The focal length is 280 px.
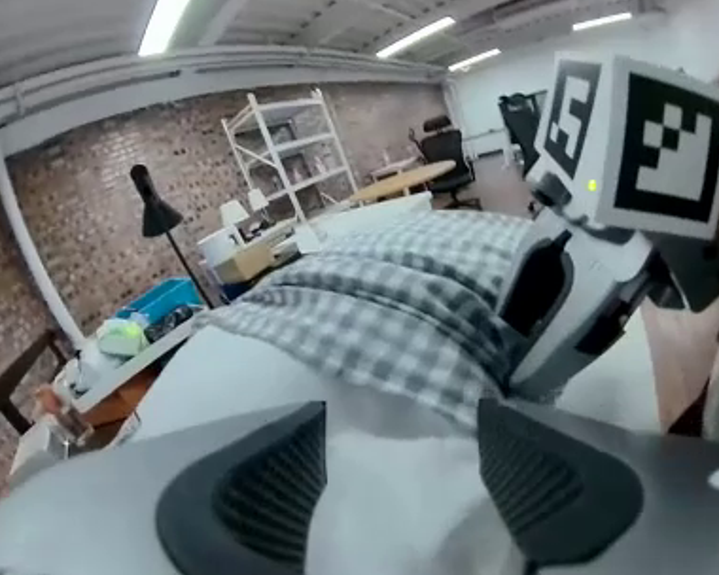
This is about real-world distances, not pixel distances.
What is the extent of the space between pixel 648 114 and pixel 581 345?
112 millimetres

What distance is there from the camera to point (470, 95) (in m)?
4.989

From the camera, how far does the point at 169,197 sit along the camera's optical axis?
2457 mm

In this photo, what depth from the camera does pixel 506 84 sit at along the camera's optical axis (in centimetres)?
451.4

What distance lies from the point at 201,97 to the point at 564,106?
11.889 ft

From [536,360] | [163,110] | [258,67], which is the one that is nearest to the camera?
[536,360]

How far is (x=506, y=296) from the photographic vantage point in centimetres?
18.6

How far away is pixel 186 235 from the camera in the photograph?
2.592 metres

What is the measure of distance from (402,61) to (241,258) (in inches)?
209.68

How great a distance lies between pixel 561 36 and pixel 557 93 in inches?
270.77

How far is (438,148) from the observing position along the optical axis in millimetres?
3193

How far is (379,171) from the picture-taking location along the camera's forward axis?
4.440 m

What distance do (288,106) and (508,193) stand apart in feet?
9.414

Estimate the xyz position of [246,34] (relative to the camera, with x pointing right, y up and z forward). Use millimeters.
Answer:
(-1414, 2898, 2575)

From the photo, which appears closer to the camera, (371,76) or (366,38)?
(366,38)

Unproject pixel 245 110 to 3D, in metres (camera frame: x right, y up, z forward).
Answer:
(-1.177, 1.722, 2.485)

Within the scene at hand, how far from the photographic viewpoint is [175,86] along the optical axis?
2.310 meters

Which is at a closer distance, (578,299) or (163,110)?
(578,299)

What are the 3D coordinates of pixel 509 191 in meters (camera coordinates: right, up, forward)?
(1.989, 1.269, 3.360)

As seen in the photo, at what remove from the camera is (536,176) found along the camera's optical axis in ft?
0.450

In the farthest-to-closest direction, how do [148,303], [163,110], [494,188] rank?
[494,188] → [163,110] → [148,303]

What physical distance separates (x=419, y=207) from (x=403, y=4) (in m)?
3.898
